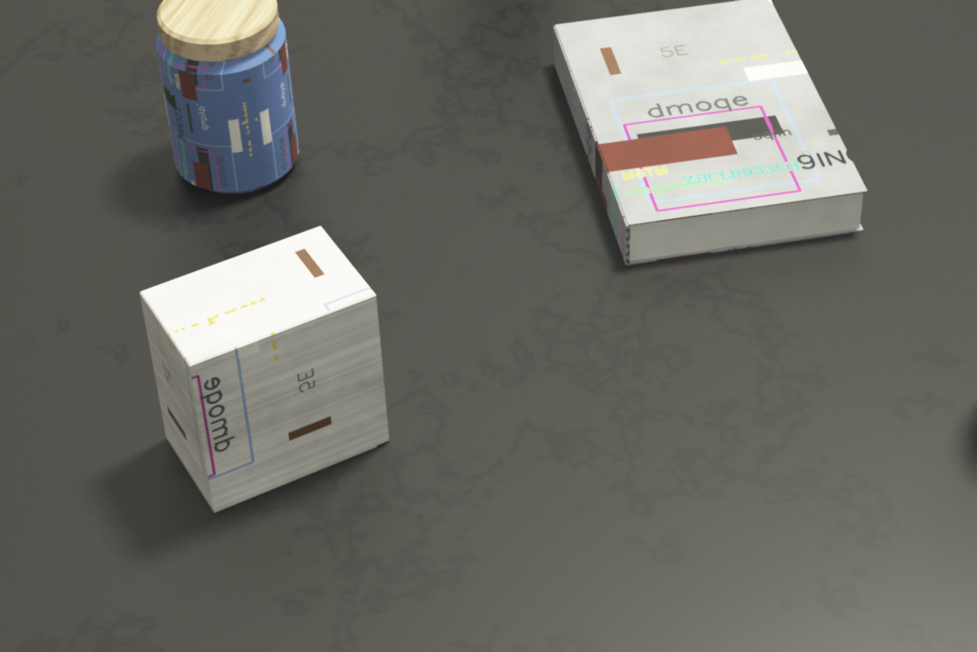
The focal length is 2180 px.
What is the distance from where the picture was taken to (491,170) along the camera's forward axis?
125.4 cm

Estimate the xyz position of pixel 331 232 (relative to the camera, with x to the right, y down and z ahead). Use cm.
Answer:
(-8.7, -5.2, 121.7)

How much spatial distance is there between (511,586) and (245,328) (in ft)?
0.565

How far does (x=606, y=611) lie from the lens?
1004 millimetres

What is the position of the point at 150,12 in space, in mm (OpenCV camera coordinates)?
(-215, -199, 1389)

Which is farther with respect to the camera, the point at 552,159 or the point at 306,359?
the point at 552,159

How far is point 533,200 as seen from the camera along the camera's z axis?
1.232 meters

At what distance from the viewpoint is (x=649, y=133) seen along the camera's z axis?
1.229 metres

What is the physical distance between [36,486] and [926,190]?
51.7 centimetres

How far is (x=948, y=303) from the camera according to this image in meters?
1.155

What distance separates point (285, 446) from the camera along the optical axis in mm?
1056

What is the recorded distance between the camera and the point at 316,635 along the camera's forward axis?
99.9cm

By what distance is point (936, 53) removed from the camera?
52.22 inches

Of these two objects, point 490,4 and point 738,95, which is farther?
point 490,4

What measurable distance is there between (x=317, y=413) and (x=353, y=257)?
0.549ft

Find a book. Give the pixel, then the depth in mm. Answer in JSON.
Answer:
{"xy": [705, 131], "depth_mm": 1228}

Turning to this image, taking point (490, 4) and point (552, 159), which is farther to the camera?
point (490, 4)

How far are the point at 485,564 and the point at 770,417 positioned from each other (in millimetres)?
171
